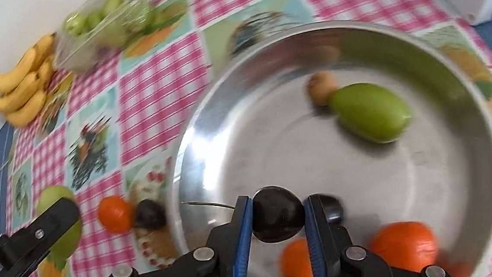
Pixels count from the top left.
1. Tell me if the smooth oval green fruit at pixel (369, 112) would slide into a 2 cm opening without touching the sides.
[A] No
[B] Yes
A
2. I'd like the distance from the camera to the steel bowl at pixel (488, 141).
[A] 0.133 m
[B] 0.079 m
A
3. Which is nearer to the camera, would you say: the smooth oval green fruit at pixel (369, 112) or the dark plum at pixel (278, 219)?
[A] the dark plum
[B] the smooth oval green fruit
A
